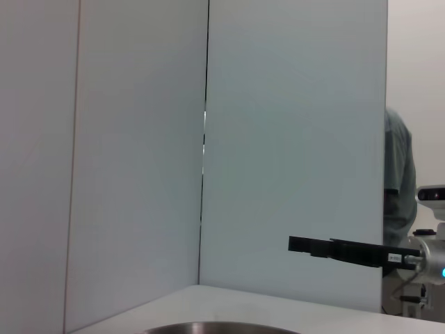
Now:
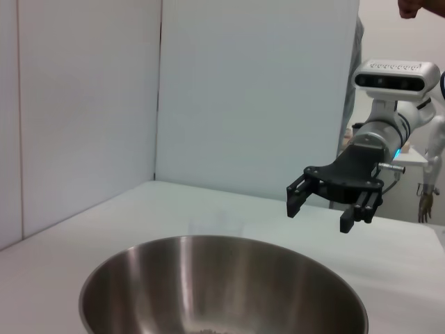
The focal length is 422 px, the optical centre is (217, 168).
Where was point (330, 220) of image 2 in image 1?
[377, 325]
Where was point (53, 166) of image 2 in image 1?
[94, 264]
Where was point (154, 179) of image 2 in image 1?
[196, 284]
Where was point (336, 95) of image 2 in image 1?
[371, 194]
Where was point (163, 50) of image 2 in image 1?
[205, 161]
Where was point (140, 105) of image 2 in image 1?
[182, 210]
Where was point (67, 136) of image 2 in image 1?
[109, 236]
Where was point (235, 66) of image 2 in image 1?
[270, 171]
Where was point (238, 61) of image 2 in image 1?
[273, 166]
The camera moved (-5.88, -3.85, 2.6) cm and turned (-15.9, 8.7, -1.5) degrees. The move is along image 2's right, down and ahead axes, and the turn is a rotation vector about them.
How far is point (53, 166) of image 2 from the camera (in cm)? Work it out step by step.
In image 1: (94, 264)
Lens distortion: small
With the camera's turn undone = (94, 264) rotated by (15.9, -8.7, 1.5) degrees = (23, 143)
Disparity in x = 23 - 53 = -30 px
Pixels from centre = 23 - 217 = -194 px
Depth = (focal length * move right - pixels from centre * move ahead) / disparity = (422 * (-5.88) - (-194) * 2.6) / (-30) = (-2481.36 - (-504.4)) / (-30) = -1976.96 / (-30) = 65.9 cm
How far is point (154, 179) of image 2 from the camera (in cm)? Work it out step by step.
In image 1: (196, 284)
Lens distortion: small
With the camera's turn undone = (196, 284) rotated by (15.9, -8.7, 1.5) degrees = (131, 164)
Disparity in x = 131 - 154 = -23 px
Pixels from centre = 131 - 217 = -86 px
Depth = (focal length * move right - pixels from centre * move ahead) / disparity = (422 * (-5.88) - (-86) * 2.6) / (-23) = (-2481.36 - (-223.6)) / (-23) = -2257.76 / (-23) = 98.2 cm
